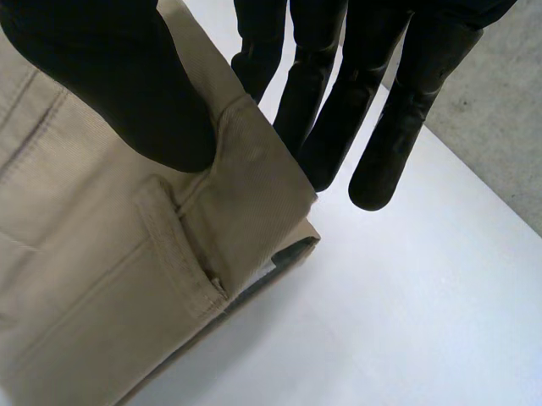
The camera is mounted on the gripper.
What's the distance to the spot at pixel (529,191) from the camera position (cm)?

Roughly 59.5cm from the viewpoint.

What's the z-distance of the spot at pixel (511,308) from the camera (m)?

The depth is 0.398m.

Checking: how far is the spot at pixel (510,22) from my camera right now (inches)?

21.4in from the camera.

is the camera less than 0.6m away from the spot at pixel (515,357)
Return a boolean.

true

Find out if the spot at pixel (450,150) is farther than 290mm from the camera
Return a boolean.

true

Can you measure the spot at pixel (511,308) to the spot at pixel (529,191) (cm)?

I get 30.3cm.

